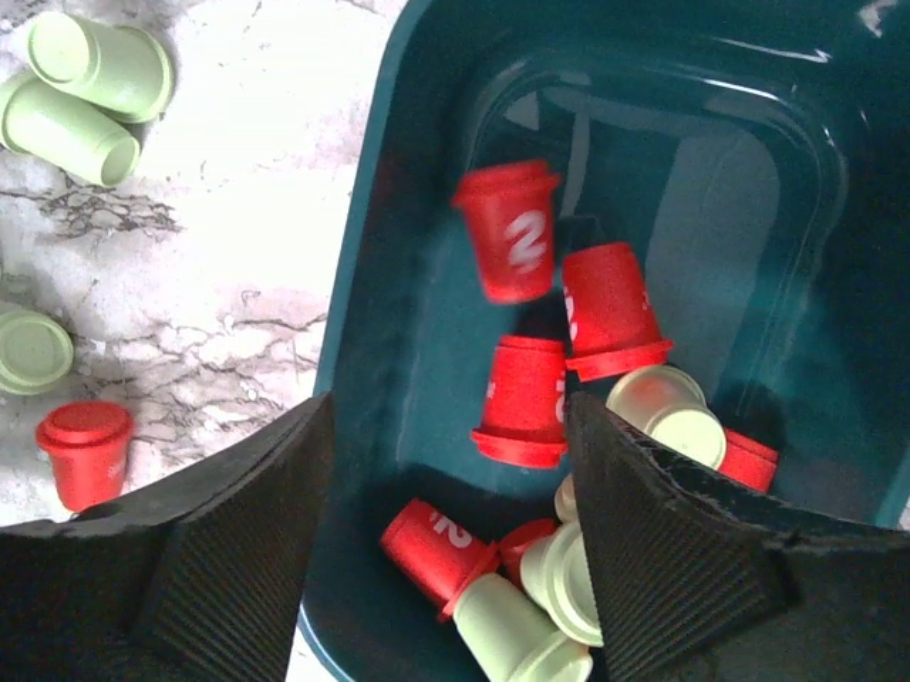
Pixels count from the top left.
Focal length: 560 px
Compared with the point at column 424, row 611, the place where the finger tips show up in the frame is higher.
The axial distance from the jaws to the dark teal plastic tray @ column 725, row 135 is 4 inches.
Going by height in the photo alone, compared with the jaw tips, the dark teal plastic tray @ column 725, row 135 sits higher.
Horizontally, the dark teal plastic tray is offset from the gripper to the right.
